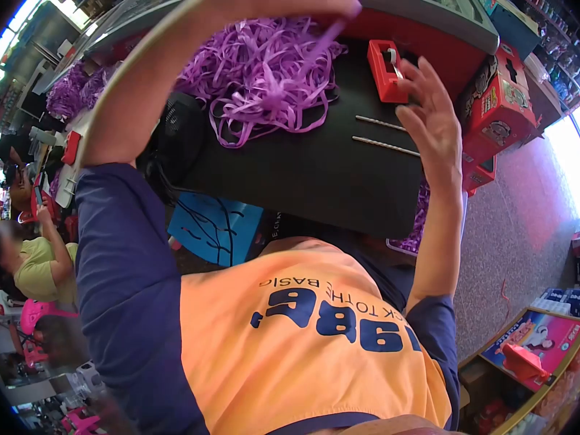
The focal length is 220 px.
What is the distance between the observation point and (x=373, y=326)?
0.780 ft

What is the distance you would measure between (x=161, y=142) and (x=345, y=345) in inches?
19.26

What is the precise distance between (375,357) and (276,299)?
12.7cm

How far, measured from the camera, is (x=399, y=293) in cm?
56.8

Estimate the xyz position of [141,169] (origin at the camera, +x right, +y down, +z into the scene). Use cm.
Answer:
(-32.3, -10.4, 39.8)

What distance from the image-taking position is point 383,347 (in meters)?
0.207

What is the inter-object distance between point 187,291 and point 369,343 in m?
0.199

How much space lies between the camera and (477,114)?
34.7 cm

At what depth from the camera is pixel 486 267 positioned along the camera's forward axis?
989 mm

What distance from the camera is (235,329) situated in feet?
0.563

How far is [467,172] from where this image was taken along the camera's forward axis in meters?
0.554

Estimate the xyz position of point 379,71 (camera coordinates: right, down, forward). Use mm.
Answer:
(184, -303, 365)

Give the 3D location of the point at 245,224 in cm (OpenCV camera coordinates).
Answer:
(-15.7, 2.4, 77.7)

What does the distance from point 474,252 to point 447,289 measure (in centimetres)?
112.9

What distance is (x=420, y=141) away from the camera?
194 mm

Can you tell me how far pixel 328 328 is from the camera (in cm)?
21.0
